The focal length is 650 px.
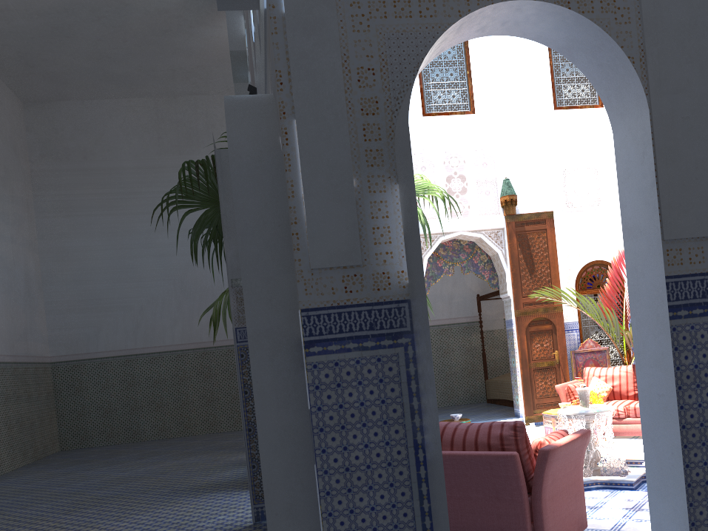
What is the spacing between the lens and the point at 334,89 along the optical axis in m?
1.85

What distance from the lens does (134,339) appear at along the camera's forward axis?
385 inches

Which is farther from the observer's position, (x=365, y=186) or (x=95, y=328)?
(x=95, y=328)

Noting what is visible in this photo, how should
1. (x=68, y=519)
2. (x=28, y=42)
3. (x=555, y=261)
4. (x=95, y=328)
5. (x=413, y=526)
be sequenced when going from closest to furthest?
1. (x=413, y=526)
2. (x=68, y=519)
3. (x=555, y=261)
4. (x=28, y=42)
5. (x=95, y=328)

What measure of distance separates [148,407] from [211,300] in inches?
74.5

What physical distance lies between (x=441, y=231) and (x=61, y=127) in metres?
6.10

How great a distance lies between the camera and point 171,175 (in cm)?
1022

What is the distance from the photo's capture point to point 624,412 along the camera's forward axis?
608cm

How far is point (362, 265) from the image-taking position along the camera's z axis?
180cm

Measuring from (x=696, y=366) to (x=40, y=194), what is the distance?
9.92 m

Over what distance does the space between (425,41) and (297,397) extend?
106cm

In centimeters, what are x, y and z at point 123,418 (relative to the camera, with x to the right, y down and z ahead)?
(-348, 230, 957)

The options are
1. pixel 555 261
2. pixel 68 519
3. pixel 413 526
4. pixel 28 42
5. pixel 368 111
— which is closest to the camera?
pixel 413 526

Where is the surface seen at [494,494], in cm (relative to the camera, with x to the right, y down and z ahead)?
(66, 106, 291)

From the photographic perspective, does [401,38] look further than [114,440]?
No

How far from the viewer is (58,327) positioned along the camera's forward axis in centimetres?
965

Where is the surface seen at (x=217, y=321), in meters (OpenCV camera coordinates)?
(-1.24, 0.51, 5.89)

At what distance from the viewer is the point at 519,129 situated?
26.5ft

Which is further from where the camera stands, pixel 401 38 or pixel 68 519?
pixel 68 519

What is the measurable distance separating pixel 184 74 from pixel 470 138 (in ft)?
14.2

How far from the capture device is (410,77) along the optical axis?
6.21ft

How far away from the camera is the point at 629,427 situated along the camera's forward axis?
6037mm

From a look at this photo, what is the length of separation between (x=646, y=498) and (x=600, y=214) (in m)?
4.90
